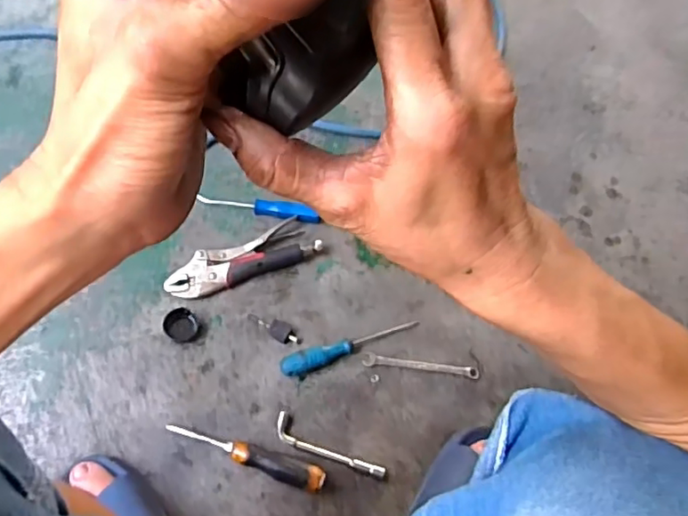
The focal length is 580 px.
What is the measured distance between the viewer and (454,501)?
0.32 m

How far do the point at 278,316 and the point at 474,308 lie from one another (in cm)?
55.4

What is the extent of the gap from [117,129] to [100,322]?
63.6 cm

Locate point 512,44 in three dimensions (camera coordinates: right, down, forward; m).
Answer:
(0.317, -0.402, 1.095)

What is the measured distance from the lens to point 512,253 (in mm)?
243

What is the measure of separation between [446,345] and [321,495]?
258 millimetres

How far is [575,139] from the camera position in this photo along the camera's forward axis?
3.302ft

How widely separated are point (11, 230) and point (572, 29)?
1.12 m

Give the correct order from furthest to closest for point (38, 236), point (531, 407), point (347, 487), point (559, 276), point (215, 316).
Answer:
point (215, 316)
point (347, 487)
point (531, 407)
point (559, 276)
point (38, 236)

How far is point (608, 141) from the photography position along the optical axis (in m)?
1.00

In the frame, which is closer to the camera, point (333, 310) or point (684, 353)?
point (684, 353)

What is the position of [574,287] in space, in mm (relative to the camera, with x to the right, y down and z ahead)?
(102, 13, 256)

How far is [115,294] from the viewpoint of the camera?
77.2 cm

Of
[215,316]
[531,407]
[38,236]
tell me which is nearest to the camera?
[38,236]

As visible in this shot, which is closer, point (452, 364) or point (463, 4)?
point (463, 4)

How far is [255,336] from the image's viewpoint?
0.77 metres

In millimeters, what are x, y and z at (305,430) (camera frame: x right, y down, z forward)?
(-47, 213, 718)

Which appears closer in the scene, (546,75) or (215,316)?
(215,316)

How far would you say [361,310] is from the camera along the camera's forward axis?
80.1 cm

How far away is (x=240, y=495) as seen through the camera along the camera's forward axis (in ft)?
2.21

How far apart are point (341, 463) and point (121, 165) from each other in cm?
59.2

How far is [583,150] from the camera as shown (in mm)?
994

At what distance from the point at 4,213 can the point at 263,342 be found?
588 millimetres
